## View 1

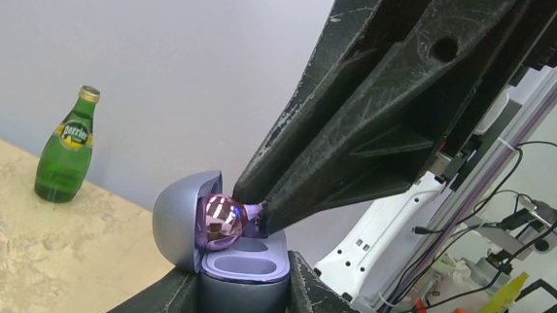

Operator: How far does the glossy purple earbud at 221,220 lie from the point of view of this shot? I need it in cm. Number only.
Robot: 11.8
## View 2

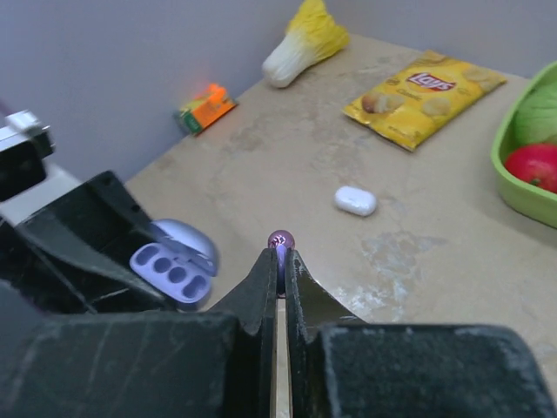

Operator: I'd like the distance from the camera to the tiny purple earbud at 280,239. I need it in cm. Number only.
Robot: 14.9
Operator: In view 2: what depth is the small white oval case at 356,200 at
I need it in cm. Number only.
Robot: 51.8
